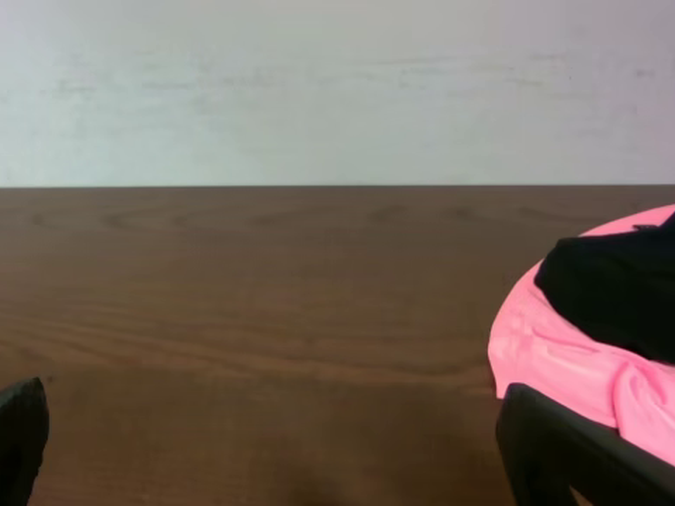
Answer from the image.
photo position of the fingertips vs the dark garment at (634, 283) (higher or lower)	lower
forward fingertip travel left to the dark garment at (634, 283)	9.6 inches
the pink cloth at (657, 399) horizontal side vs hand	right
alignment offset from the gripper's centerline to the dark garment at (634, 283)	11.2 inches right, 4.0 inches down
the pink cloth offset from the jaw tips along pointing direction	5.9 inches
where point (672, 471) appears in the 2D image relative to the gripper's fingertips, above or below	below
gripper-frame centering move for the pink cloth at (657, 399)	9.5 inches right, 5.2 inches down
